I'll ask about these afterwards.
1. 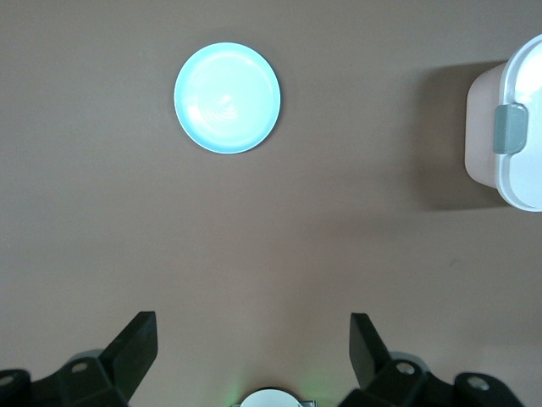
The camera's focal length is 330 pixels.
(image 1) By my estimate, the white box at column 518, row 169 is 44.8 cm from the camera.
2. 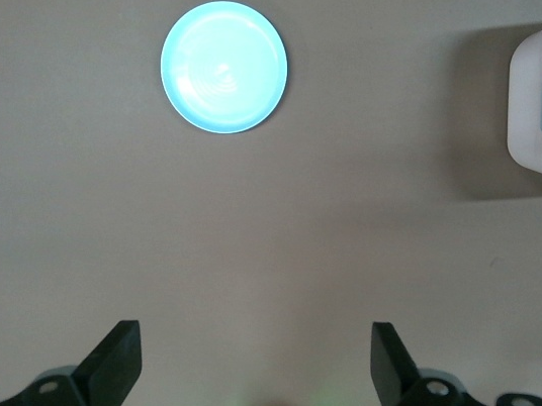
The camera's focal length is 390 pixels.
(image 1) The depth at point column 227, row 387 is 71.5 cm.
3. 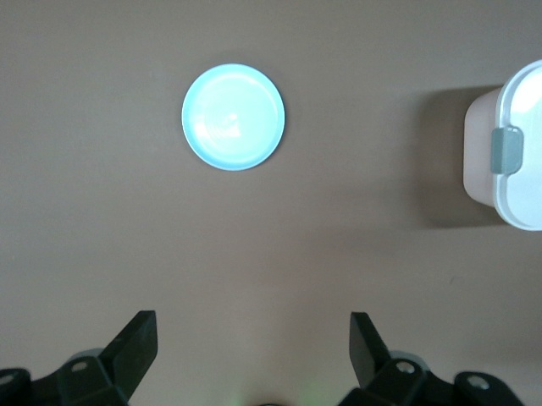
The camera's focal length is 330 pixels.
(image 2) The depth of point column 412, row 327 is 66.9 cm.
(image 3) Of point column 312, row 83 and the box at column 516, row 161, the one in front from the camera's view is the box at column 516, row 161.
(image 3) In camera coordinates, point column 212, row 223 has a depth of 63.9 cm.
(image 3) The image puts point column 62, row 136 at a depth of 61.8 cm.
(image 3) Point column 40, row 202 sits 64.0 cm from the camera.
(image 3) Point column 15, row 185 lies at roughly 63.5 cm from the camera.
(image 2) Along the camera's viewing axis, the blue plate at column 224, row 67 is 57.7 cm out.
